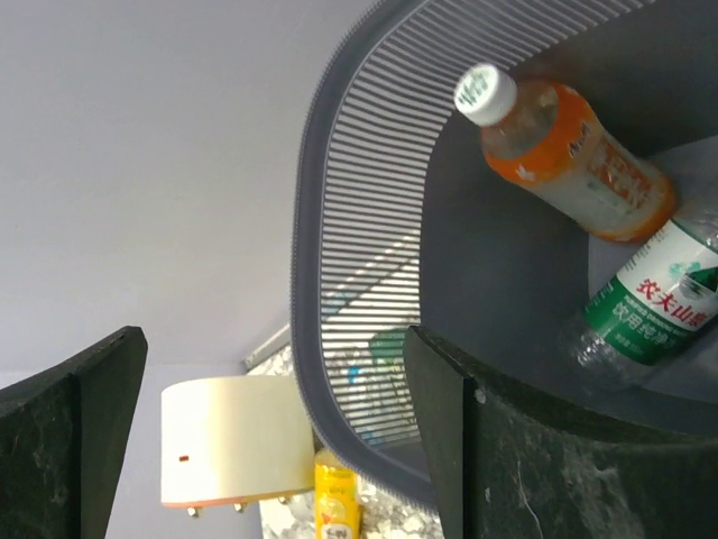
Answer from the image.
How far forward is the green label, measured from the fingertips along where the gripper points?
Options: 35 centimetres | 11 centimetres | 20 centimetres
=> 11 centimetres
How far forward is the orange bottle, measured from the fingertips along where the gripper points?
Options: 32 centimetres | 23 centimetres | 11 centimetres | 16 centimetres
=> 16 centimetres
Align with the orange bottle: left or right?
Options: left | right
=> right
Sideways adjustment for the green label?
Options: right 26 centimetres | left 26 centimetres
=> right 26 centimetres
